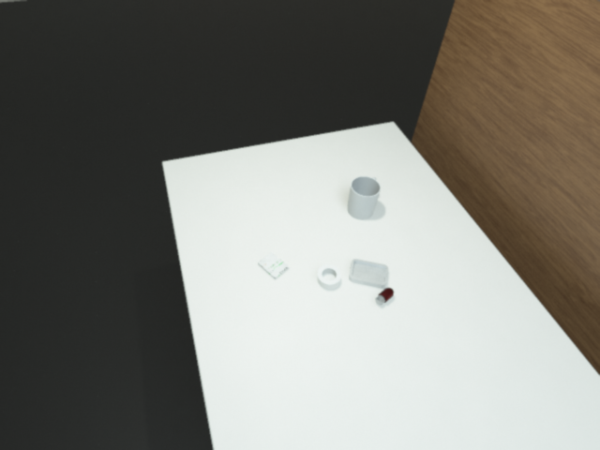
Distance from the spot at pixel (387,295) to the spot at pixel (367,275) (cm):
6.9
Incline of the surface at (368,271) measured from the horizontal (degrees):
0
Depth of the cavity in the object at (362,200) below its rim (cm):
7.7
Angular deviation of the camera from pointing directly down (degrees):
41
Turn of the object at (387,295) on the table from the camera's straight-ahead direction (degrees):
46
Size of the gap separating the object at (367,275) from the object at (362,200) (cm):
12.8
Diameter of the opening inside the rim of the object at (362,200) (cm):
6.7
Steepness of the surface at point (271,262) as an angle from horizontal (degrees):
0
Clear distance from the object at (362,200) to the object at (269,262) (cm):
21.8
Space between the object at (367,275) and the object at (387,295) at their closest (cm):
0.8
